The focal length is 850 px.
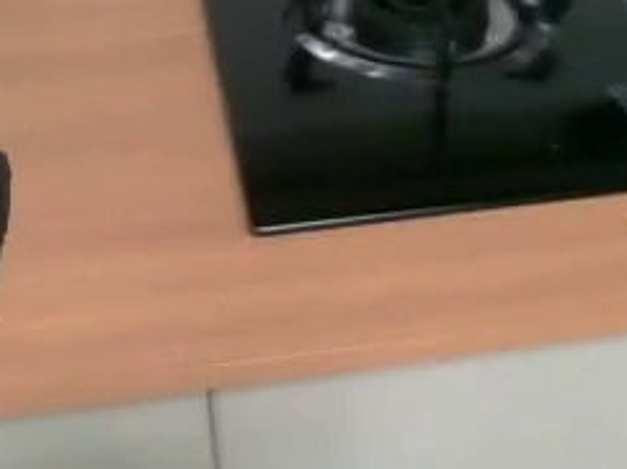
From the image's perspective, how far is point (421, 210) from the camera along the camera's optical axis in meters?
0.52

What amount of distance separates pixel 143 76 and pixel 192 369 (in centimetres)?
27.6

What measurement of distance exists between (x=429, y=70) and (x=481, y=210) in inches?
5.89

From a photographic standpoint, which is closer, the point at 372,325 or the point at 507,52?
the point at 372,325

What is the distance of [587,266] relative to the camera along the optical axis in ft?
1.61

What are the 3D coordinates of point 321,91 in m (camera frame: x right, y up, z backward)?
(0.004, 0.104, -0.609)

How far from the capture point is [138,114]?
0.59 m

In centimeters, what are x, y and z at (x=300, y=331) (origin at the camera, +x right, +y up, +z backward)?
(-0.8, -5.1, -45.2)

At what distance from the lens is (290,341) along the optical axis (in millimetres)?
447

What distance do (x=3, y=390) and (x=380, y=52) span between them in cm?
37.1

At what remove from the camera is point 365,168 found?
546 mm

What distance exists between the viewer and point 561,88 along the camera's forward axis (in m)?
0.62

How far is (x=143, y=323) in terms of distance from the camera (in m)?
0.45

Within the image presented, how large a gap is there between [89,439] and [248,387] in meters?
0.09

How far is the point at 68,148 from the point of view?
1.838 feet

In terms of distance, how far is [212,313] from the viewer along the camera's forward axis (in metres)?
0.46

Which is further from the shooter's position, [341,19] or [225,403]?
[341,19]

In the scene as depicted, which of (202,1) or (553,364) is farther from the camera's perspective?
(202,1)

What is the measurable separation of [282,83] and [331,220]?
15.1 centimetres

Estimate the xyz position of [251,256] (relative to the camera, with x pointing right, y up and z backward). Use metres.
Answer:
(-0.037, -0.012, -0.489)

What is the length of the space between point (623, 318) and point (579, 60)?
25.7 cm
